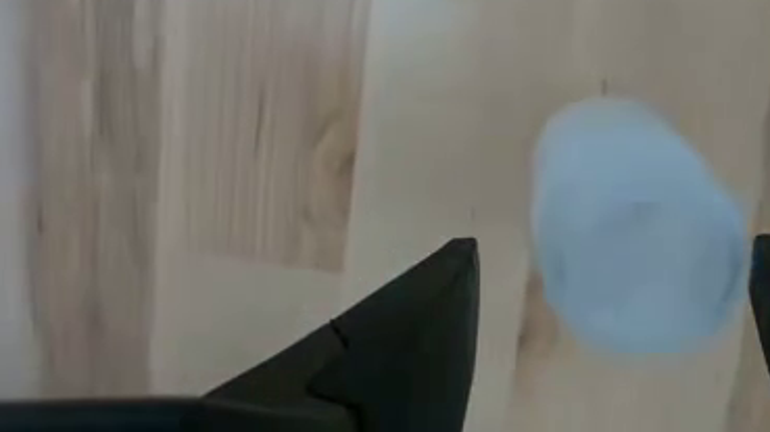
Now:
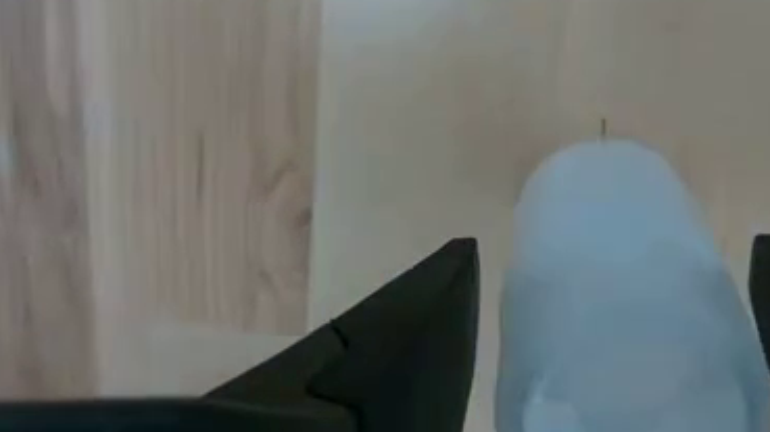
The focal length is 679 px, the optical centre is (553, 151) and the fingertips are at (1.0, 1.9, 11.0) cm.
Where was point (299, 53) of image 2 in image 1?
[352, 28]
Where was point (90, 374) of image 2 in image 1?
[147, 308]
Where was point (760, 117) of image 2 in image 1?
[732, 80]
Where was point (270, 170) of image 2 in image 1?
[319, 121]
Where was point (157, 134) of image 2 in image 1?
[224, 90]
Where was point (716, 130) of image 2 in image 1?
[696, 90]
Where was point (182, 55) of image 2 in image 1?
[251, 23]
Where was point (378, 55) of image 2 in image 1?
[418, 30]
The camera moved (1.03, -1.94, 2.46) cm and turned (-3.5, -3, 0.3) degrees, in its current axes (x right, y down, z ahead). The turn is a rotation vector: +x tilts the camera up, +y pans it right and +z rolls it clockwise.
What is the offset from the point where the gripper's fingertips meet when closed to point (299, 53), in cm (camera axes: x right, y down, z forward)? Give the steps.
Same point in image 1: (352, 28)
Lens distortion: small
Corrected for the turn = (352, 28) rotated by (3.5, 3, -0.3) degrees = (387, -12)
Shift in x = 387 - 299 = 88 px
Pixels from centre = 387 - 553 = -166 px
Depth = (focal length * move right - pixels from centre * move ahead) / shift = (679 * 1.03 - (-166) * 2.46) / 88 = (699.37 - (-408.36)) / 88 = 1107.73 / 88 = 12.6 cm
Right of the camera = (x - centre x) * depth / focal length = (299 - 553) * 12.6 / 679 = -4.7 cm
Down from the camera = (y - centre y) * depth / focal length = (53 - 151) * 12.6 / 679 = -1.8 cm
From the fingertips = (right, down, depth) - fingertips = (-4.7, -1.8, 12.6) - (1.0, 1.9, 11.0) = (-5.7, -3.7, 1.6) cm
Would closing now pinch that exact spot? no
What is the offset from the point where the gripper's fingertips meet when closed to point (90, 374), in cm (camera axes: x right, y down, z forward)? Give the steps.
Same point in image 1: (147, 308)
Lens distortion: small
Corrected for the turn = (147, 308) rotated by (3.5, 3, -0.3) degrees = (199, 263)
Shift in y = 263 - 374 = -111 px
Pixels from centre = 263 - 151 = 112 px
Depth = (focal length * move down - pixels from centre * move ahead) / shift = (679 * (-1.94) - 112 * 2.46) / (-111) = (-1317.26 - 275.52) / (-111) = -1592.78 / (-111) = 14.3 cm
Right of the camera ≈ -9.9 cm
Down from the camera ≈ 4.8 cm
From the fingertips = (right, down, depth) - fingertips = (-9.9, 4.8, 14.3) - (1.0, 1.9, 11.0) = (-10.9, 2.9, 3.3) cm
Would closing now pinch that exact spot? no
